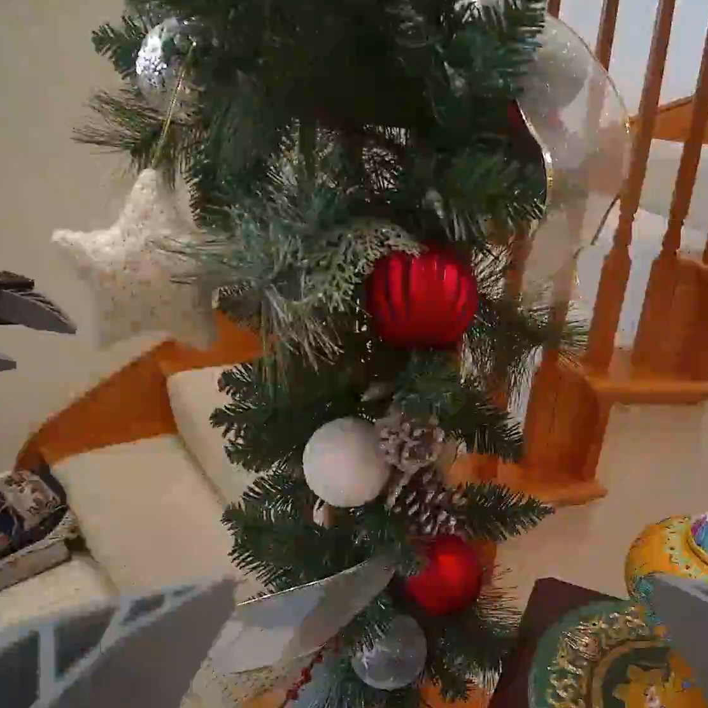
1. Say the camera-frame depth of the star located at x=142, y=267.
37.9 cm
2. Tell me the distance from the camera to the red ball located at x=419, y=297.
39.3 cm
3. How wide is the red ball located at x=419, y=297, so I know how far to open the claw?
7.3 cm
